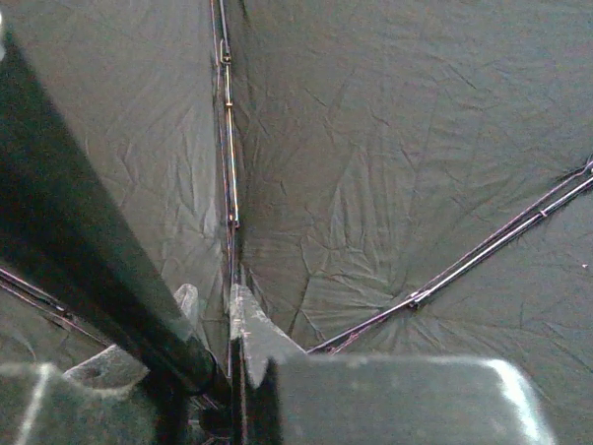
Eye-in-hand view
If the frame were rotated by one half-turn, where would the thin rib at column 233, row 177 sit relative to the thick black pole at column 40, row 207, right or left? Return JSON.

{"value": "left"}

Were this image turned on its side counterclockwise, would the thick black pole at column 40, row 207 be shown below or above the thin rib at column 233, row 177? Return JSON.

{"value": "below"}

